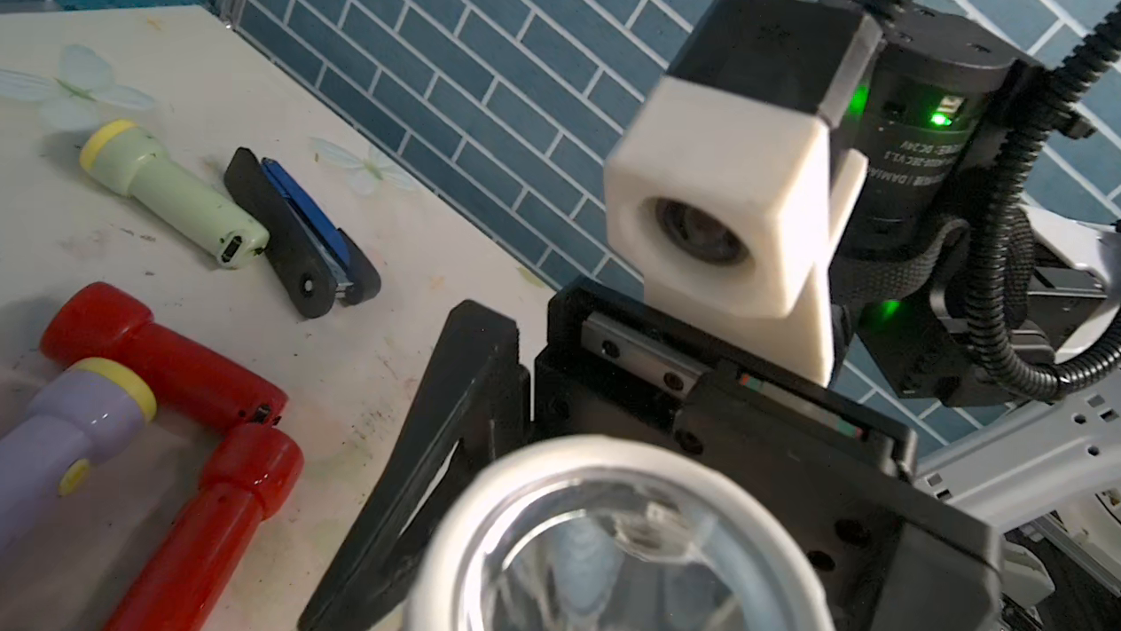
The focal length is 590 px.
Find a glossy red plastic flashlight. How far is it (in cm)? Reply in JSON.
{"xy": [254, 468], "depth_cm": 31.6}
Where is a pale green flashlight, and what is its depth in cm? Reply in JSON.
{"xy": [124, 157], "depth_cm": 41.4}
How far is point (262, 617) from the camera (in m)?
0.310
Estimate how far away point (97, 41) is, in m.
0.524
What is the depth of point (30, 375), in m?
0.322
